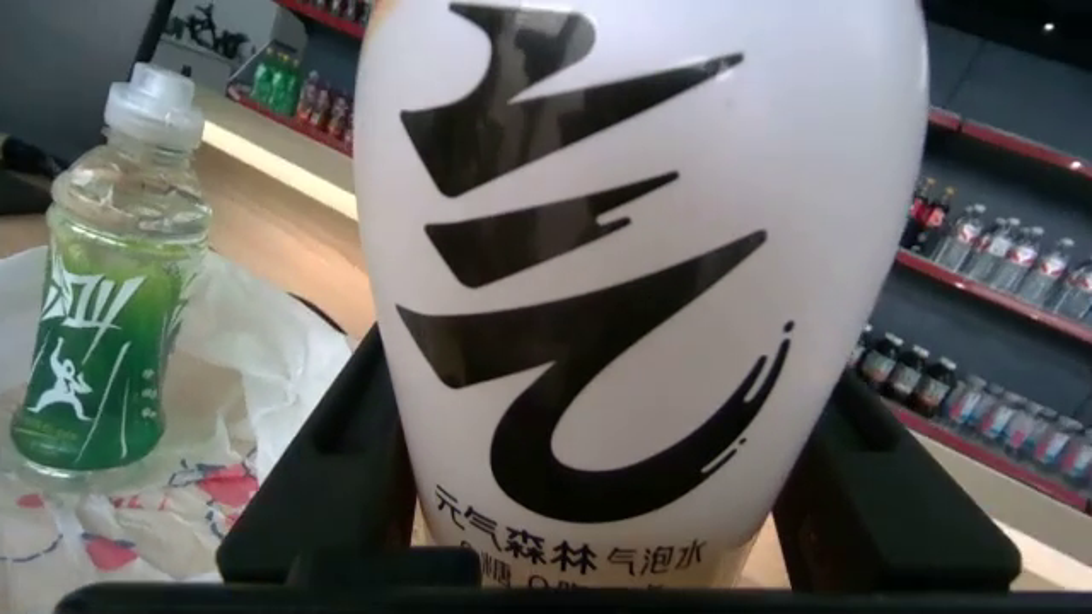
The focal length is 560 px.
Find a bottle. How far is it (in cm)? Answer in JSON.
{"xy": [130, 215], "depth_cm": 26.6}
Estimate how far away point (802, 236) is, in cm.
5.7
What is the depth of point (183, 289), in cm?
30.9
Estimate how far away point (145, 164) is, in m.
0.272
